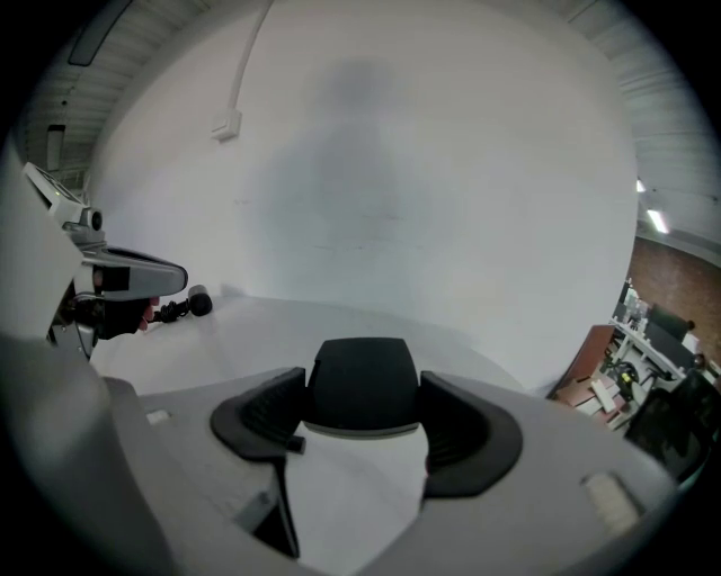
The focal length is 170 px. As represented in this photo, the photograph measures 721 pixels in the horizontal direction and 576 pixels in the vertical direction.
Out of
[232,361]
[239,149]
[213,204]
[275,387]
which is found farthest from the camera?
[213,204]

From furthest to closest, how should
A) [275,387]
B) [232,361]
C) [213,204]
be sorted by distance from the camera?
[213,204] → [232,361] → [275,387]

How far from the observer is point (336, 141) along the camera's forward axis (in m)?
0.351

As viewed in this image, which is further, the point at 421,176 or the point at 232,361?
the point at 421,176

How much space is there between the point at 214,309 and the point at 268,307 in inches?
7.28

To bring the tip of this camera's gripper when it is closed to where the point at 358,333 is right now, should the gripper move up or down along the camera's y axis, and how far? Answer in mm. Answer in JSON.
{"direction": "down", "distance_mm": 57}

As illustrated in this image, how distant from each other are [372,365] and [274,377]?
6.3cm

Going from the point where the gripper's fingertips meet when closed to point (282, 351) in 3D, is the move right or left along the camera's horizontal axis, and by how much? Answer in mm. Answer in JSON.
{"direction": "left", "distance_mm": 159}

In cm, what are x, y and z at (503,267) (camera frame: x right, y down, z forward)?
(41.8, -6.1, 41.9)

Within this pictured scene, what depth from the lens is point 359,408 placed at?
0.093m

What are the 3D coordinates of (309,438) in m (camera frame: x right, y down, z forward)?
(-0.070, 0.200, 0.177)

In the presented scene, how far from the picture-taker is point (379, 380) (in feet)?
0.339

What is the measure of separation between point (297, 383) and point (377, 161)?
467mm

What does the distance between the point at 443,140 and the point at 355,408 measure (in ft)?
1.789

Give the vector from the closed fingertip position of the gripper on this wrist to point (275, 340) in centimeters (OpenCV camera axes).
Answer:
(-18.9, 6.6, 24.4)

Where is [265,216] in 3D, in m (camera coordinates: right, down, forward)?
(-0.283, -0.209, 0.437)

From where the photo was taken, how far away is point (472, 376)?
27.7 cm

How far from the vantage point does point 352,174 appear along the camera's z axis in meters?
0.381

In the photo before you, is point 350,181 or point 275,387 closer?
point 275,387

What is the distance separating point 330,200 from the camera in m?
0.410

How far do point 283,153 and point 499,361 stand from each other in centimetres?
102.5

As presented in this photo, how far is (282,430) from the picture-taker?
7.6 cm

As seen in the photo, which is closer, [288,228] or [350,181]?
[350,181]

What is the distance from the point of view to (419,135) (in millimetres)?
327

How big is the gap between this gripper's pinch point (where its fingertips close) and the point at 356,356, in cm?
1.0

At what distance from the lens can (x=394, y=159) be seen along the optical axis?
1.172 ft

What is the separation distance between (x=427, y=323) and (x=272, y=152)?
2.239 ft
